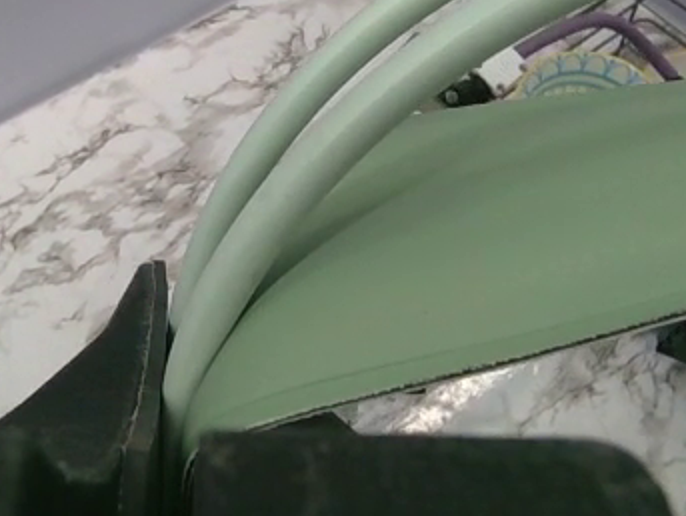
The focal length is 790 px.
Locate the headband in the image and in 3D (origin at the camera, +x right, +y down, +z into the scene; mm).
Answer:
(551,241), at (21, -2, 84)

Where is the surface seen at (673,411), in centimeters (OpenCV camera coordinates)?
(25.5, 11.8, 66.3)

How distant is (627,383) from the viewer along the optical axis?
2.198 ft

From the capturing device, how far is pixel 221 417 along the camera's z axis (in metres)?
0.08

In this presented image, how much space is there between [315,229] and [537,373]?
0.60 meters

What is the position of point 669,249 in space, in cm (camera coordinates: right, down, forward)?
(3.1, -0.1, 8.0)

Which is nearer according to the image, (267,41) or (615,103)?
(615,103)

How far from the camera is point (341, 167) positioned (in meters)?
0.09

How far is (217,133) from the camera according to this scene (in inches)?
29.41

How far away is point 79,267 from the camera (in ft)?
2.20

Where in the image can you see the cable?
(431, 1)

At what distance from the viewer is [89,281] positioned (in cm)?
66.7

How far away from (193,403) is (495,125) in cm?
5.0

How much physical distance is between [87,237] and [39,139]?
0.12 m

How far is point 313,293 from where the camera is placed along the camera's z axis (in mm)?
88

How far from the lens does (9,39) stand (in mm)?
668

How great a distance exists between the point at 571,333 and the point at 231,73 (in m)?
0.74

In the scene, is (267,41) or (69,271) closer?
(69,271)

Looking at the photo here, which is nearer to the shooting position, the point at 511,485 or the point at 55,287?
the point at 511,485
